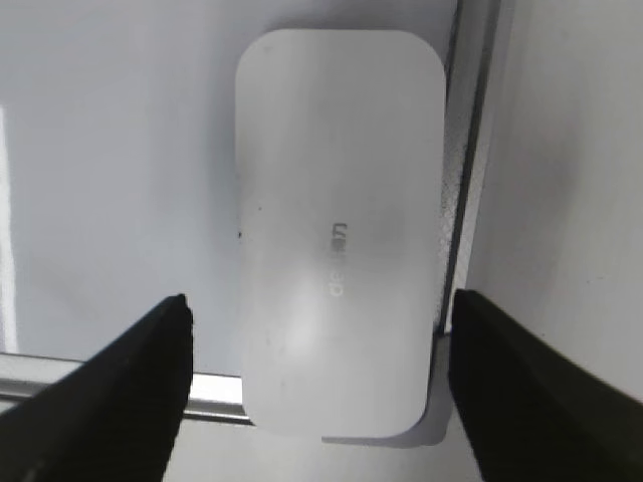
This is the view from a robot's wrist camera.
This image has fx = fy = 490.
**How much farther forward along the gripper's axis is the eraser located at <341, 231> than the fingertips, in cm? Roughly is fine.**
3 cm

